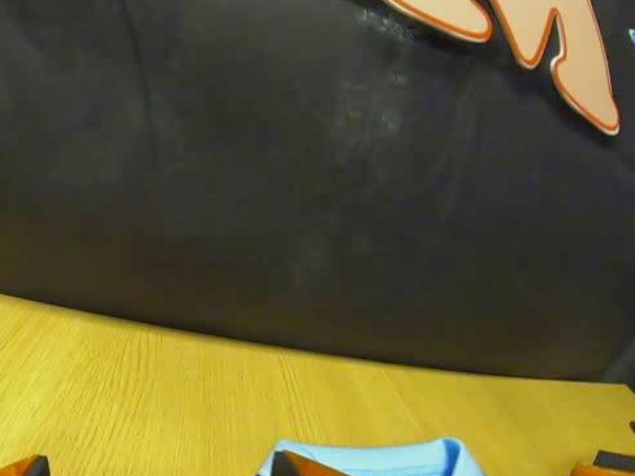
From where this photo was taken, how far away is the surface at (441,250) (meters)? About 0.329 m
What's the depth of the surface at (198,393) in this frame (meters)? About 0.247 m
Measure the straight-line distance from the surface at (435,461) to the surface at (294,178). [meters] About 0.239 m
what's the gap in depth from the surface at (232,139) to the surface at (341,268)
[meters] About 0.049 m
